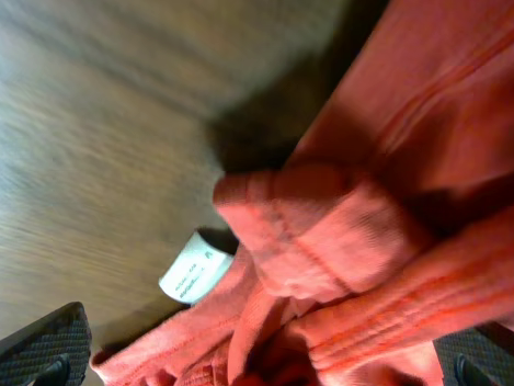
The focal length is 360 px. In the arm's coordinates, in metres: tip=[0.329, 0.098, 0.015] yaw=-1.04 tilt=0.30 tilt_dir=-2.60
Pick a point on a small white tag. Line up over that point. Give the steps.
Small white tag: at (198, 269)
Going straight down, the gripper lands at: (261, 284)
Error right in the image ≈ -0.021 m
Error up in the image ≈ -0.010 m, ignoring height (the point only appears above the landing spot because of the viewpoint)
Image right, in the arm's axes = (cos(yaw), sin(yaw)) = (cos(-1.04), sin(-1.04)) = (0.506, -0.862)
Image up, in the arm's axes = (-sin(yaw), cos(yaw)) = (0.862, 0.506)
Move = error right × image right + error up × image up = -0.021 × (0.506, -0.862) + (-0.010) × (0.862, 0.506) = (-0.019, 0.013) m
Target = tip + move = (0.329, 0.098) + (-0.019, 0.013) = (0.310, 0.111) m
Distance to move = √((-0.019)² + 0.013²) = 0.023 m
Lined up already (within 0.02 m)? 0.023 ≥ 0.02, so no
